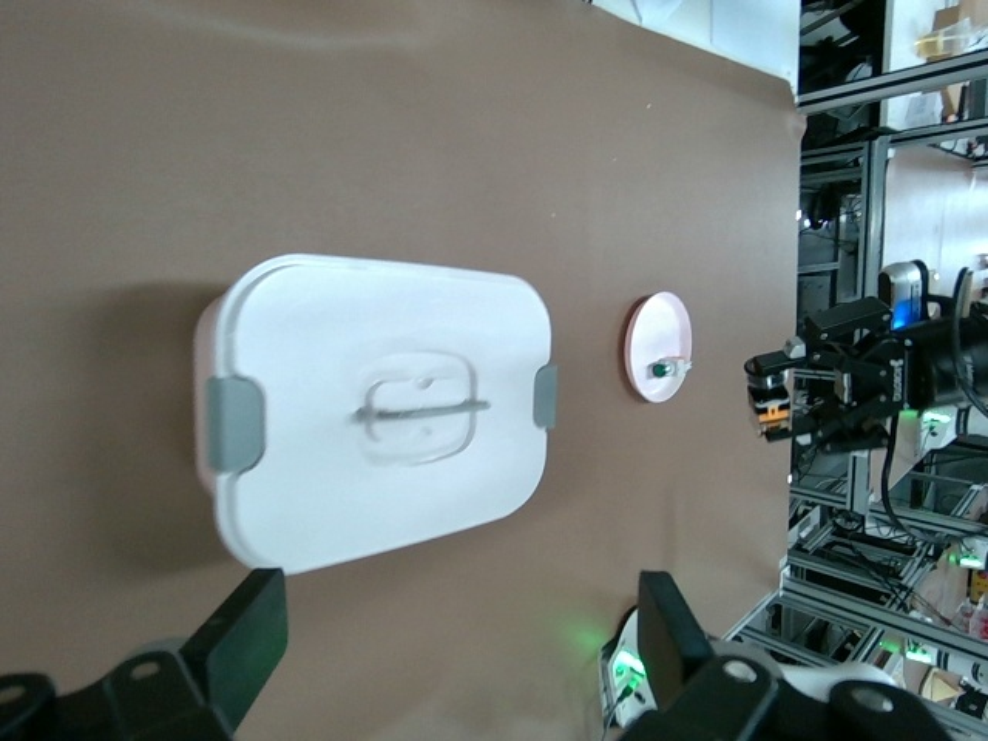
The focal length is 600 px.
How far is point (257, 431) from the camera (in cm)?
41.2
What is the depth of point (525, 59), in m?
0.761
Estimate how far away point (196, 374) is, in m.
0.513
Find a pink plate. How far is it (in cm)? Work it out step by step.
Pixel: (649, 328)
Endpoints: (658, 294), (658, 402)
Size in the image = 402 - 294 = 108 px
Physical size ≈ 18.2 cm
Distance from the camera = focal length × physical size / size in the image = 600 × 18.2 / 108 = 101.1 cm
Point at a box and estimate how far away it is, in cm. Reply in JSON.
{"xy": [372, 408], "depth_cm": 47.7}
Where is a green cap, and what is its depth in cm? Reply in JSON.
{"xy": [664, 369], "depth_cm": 101.1}
